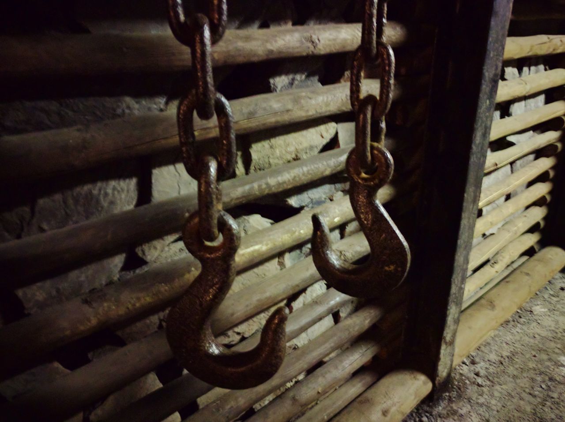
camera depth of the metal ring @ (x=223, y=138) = 47.8 cm
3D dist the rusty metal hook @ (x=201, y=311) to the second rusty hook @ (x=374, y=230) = 20.0 cm
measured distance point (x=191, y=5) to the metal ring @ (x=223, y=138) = 35.0 cm
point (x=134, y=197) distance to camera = 79.8 cm
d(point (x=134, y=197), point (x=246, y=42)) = 26.8 cm
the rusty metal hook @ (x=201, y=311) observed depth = 53.9 cm
